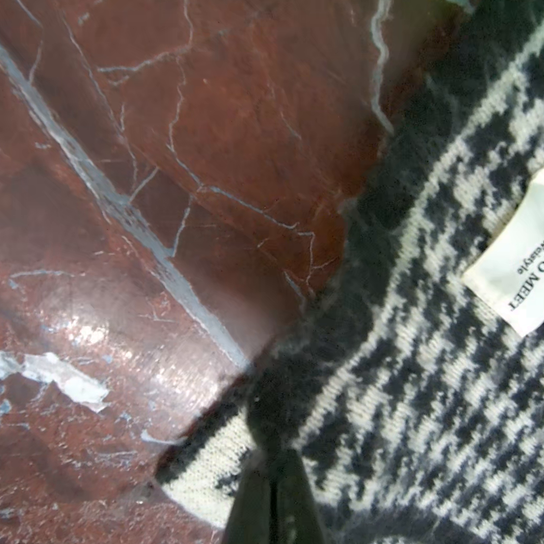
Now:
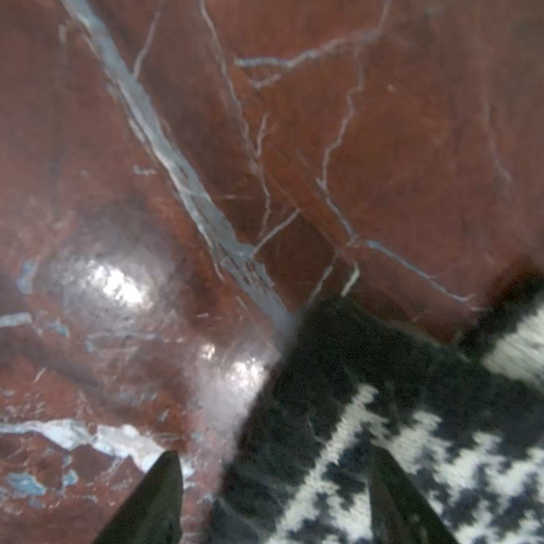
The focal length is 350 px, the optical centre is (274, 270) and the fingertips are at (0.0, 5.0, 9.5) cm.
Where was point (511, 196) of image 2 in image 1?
[304, 149]
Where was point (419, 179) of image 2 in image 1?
[238, 141]
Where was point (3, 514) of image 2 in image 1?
out of view
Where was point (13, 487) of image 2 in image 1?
out of view
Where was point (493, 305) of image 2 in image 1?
[314, 229]
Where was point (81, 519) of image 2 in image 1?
[17, 448]
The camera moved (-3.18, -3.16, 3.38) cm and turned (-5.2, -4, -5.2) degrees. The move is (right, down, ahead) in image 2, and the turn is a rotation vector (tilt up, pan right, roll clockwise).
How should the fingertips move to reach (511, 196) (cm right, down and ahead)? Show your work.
Same point in image 1: (304, 149)
Lens distortion: small
Corrected for the turn = (304, 149) rotated by (5.2, 4, 5.2) degrees = (343, 115)
Shift in x = 343 - 511 = -168 px
Pixels from centre = 343 - 274 = 69 px
Depth = (focal length × move right - pixels from centre × move ahead) / shift = (350 × (-3.18) - 69 × 3.38) / (-168) = (-1113 - 233.22) / (-168) = -1346.22 / (-168) = 8.0 cm
Right of the camera = (x - centre x) × depth / focal length = (511 - 274) × 8.0 / 350 = 5.4 cm
Down from the camera = (y - centre y) × depth / focal length = (196 - 270) × 8.0 / 350 = -1.7 cm
From the fingertips = (right, down, depth) - fingertips = (5.4, -1.7, 8.0) - (0.0, 5.0, 9.5) = (5.4, -6.7, -1.5) cm
Would the fingertips close on that exact spot? no
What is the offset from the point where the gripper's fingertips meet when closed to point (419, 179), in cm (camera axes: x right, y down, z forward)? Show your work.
Same point in image 1: (238, 141)
Lens distortion: small
Corrected for the turn = (238, 141) rotated by (5.2, 4, 5.2) degrees = (275, 102)
Shift in x = 275 - 419 = -144 px
Pixels from centre = 275 - 274 = 1 px
Depth = (focal length × move right - pixels from centre × move ahead) / shift = (350 × (-3.18) - 1 × 3.38) / (-144) = (-1113 - 3.38) / (-144) = -1116.38 / (-144) = 7.8 cm
Right of the camera = (x - centre x) × depth / focal length = (419 - 274) × 7.8 / 350 = 3.2 cm
Down from the camera = (y - centre y) × depth / focal length = (179 - 270) × 7.8 / 350 = -2.0 cm
From the fingertips = (right, down, depth) - fingertips = (3.2, -2.0, 7.8) - (0.0, 5.0, 9.5) = (3.2, -7.0, -1.7) cm
Would the fingertips close on that exact spot? no
